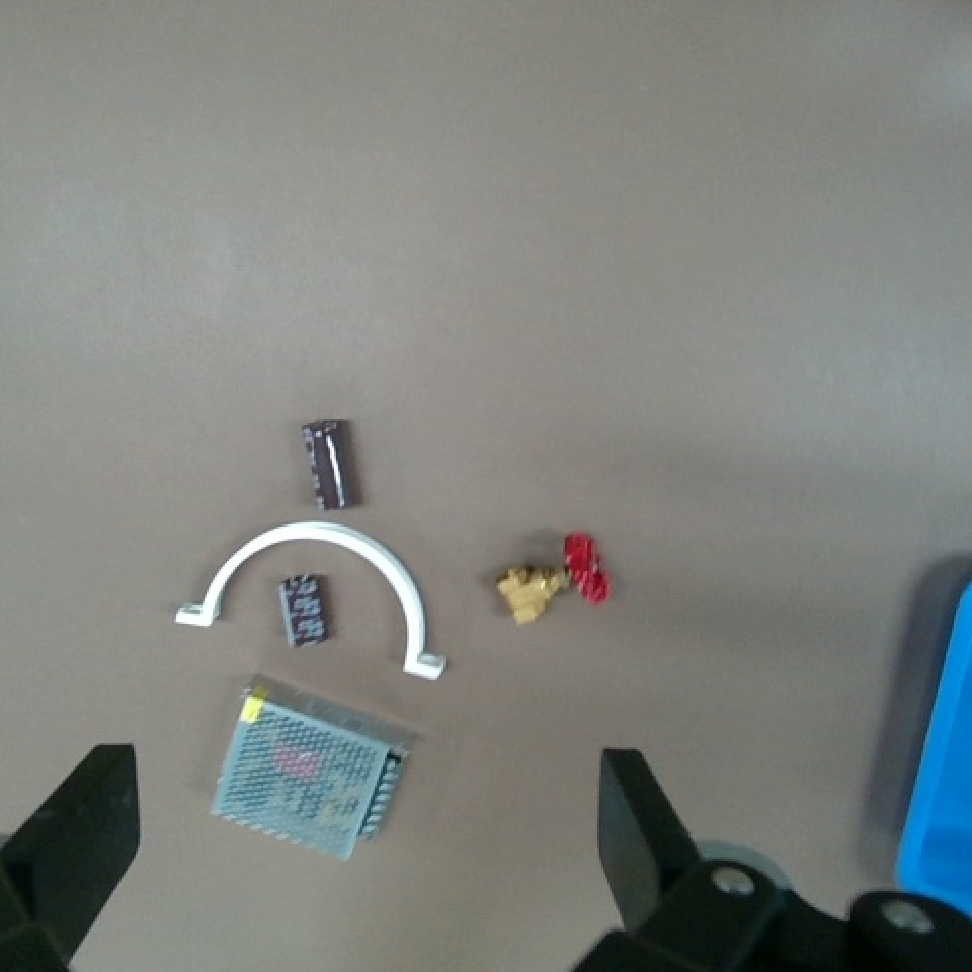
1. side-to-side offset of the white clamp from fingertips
Right by 1.6 cm
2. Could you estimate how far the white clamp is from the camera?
About 57.0 cm
